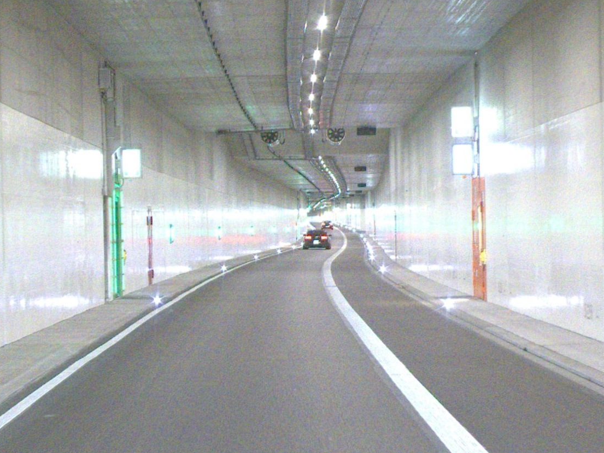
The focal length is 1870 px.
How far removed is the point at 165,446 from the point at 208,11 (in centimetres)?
1631

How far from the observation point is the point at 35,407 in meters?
16.2

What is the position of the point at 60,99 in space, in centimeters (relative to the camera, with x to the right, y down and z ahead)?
(-359, -188, 2791)

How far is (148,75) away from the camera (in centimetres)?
4080

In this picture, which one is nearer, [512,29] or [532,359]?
[532,359]

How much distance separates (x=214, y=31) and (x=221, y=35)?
471mm

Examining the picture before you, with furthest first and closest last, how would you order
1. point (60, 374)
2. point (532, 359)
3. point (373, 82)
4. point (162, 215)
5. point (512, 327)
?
point (162, 215)
point (373, 82)
point (512, 327)
point (532, 359)
point (60, 374)

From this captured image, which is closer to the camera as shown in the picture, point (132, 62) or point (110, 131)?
point (110, 131)

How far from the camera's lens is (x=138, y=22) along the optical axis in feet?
100

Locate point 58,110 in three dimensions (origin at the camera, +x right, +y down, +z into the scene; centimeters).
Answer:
(-360, -170, 2776)

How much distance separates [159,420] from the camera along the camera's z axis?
15.5 meters

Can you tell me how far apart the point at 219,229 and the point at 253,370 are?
49958 mm

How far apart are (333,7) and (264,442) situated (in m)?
16.0

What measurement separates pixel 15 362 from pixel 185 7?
8.95 metres

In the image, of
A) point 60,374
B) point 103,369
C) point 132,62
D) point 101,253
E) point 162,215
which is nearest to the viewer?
point 60,374

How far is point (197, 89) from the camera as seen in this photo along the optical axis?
45.2 metres

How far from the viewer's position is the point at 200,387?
18693 mm

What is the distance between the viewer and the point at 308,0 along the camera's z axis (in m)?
27.0

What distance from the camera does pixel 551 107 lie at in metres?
29.4

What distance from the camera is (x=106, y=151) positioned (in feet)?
114

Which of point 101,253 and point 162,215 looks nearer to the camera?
point 101,253

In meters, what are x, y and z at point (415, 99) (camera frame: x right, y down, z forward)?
(2.99, -3.32, 49.56)

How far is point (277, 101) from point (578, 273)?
77.1 feet
